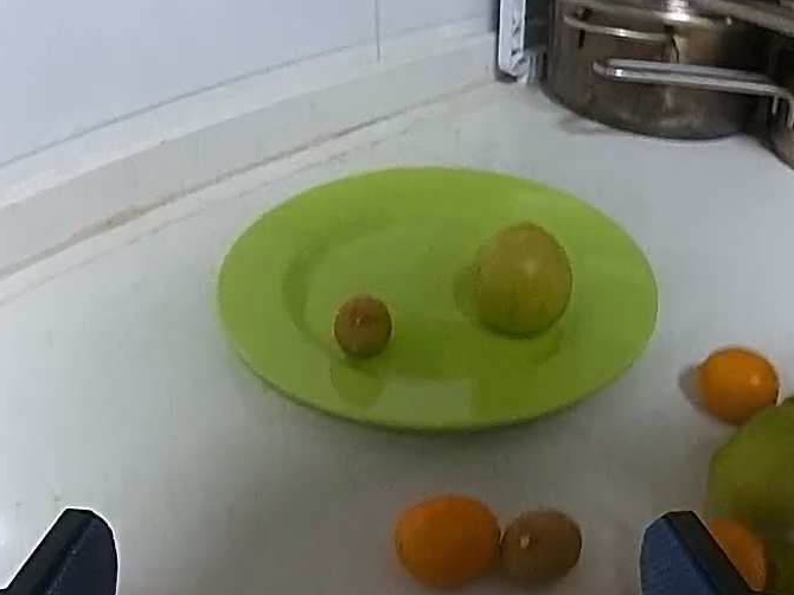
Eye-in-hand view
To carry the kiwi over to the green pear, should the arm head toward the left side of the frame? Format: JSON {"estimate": "no"}
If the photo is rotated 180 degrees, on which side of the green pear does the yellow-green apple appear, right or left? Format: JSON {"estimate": "right"}
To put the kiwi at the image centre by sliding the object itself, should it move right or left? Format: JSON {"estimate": "left"}
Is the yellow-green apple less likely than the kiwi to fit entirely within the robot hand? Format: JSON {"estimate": "yes"}
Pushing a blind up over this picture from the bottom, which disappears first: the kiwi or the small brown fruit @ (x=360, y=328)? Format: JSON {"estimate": "the kiwi"}
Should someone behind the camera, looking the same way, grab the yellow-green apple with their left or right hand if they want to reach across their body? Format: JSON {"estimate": "left"}
